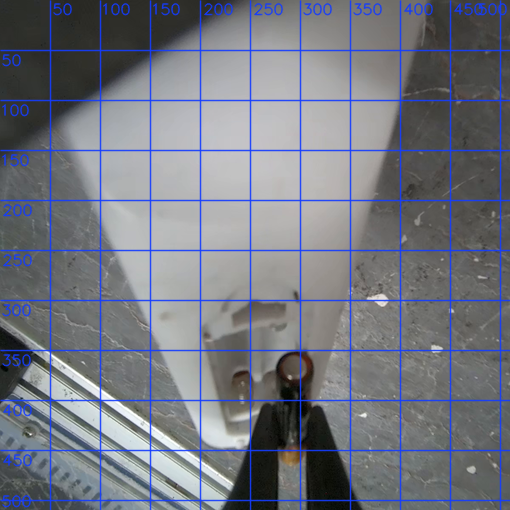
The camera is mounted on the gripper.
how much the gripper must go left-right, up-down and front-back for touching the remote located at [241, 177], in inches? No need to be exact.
0 left; 3 up; 1 back
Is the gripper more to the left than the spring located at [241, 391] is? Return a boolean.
false
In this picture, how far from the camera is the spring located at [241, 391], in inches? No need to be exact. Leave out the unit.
4
